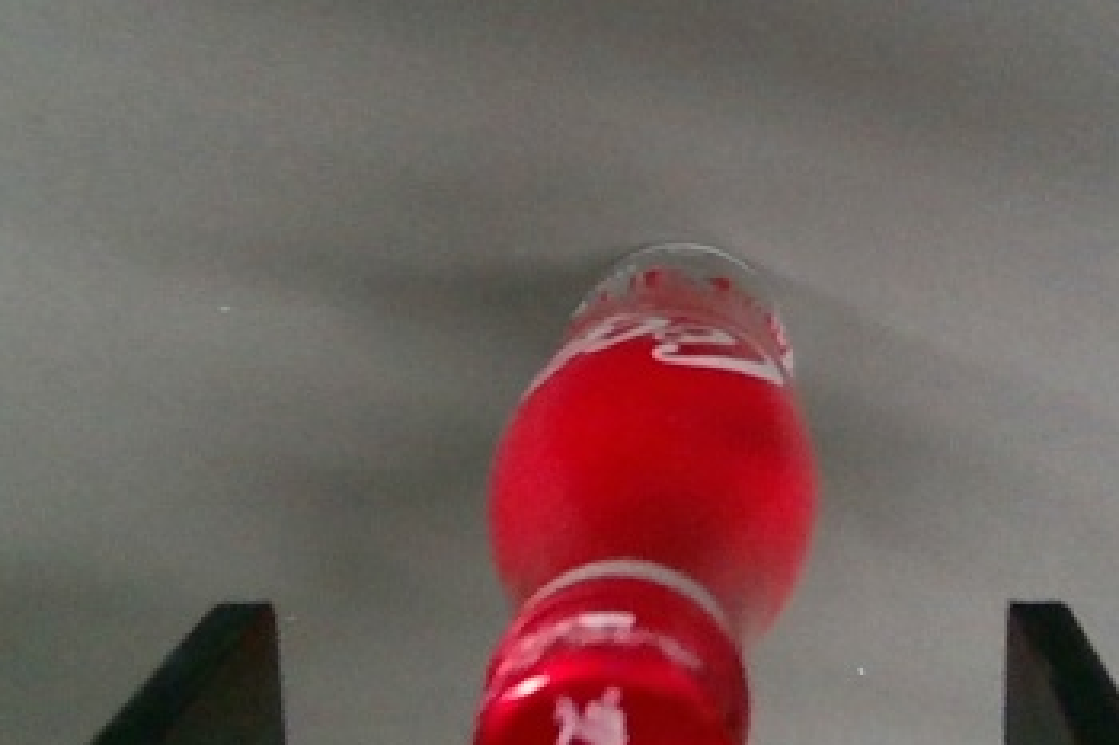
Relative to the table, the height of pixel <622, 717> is 18.4 centimeters.
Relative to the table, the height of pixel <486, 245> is 0.0 centimeters.
